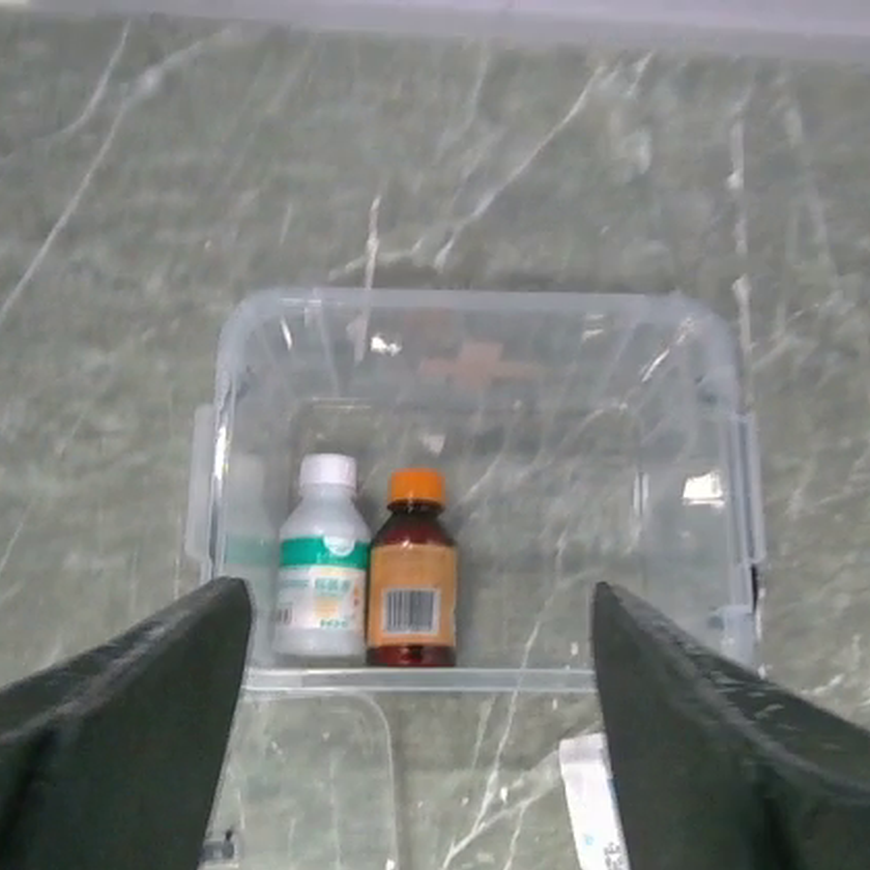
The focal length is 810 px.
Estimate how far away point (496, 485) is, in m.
0.449
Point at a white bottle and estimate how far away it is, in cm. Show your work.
Position in the image: (322, 537)
Endpoints: (318, 655), (329, 454)
Apparent size = sqrt((329 - 318)^2 + (655 - 454)^2) = 201 px
Physical size: about 10.0 cm
Depth = focal length * physical size / apparent size = 810 * 10.0 / 201 = 40.3 cm
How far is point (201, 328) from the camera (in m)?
0.464
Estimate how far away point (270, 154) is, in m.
0.491
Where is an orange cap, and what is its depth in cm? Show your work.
Position in the image: (409, 485)
Endpoints: (391, 484), (443, 488)
Apparent size = sqrt((443 - 391)^2 + (488 - 484)^2) = 52 px
Physical size: about 2.6 cm
Depth = focal length * physical size / apparent size = 810 * 2.6 / 52 = 40.5 cm
